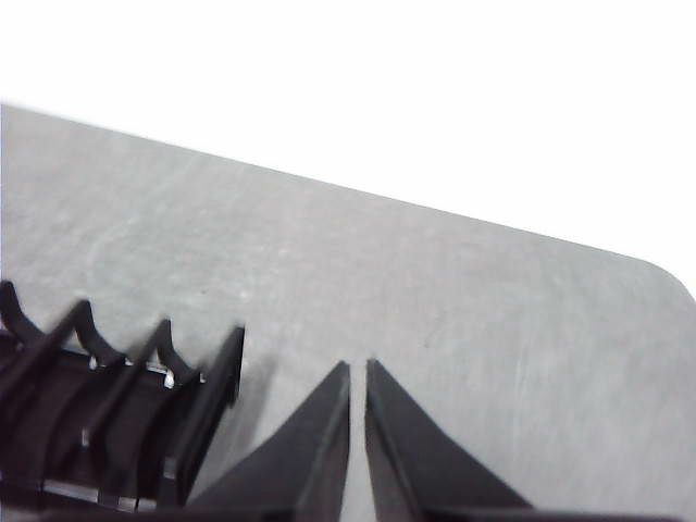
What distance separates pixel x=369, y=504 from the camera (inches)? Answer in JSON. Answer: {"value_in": 13.4}
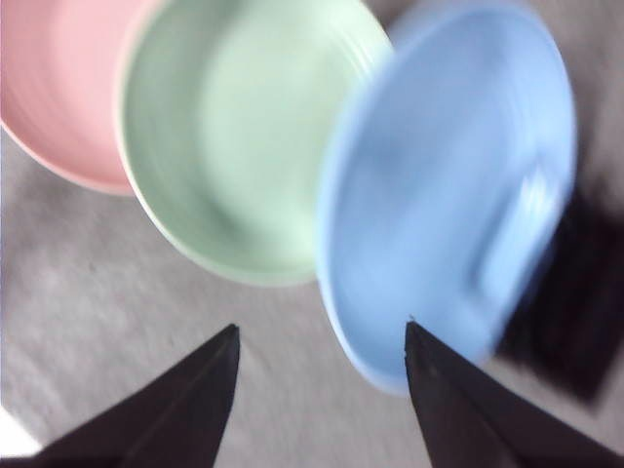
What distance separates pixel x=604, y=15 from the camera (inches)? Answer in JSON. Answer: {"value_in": 12.8}
